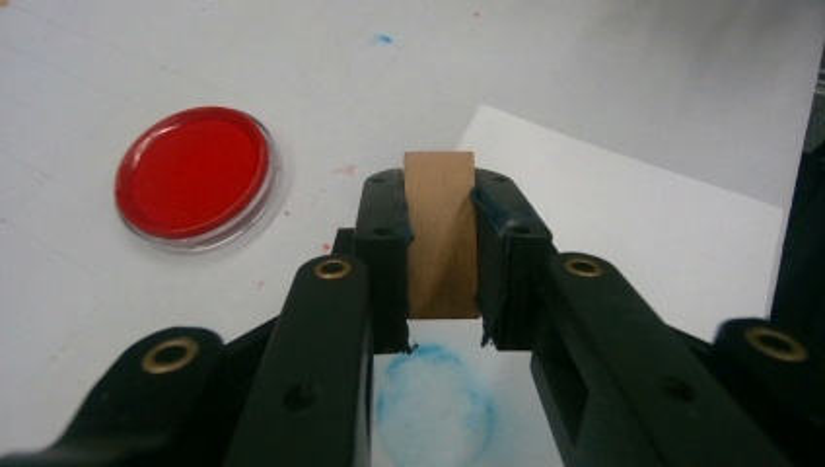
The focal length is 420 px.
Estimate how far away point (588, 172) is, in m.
0.205
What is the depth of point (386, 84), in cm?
24.0
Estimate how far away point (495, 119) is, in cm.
22.3
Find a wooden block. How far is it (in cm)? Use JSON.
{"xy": [438, 172], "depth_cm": 10.0}
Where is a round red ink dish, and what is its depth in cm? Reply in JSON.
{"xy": [199, 172], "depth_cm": 20.7}
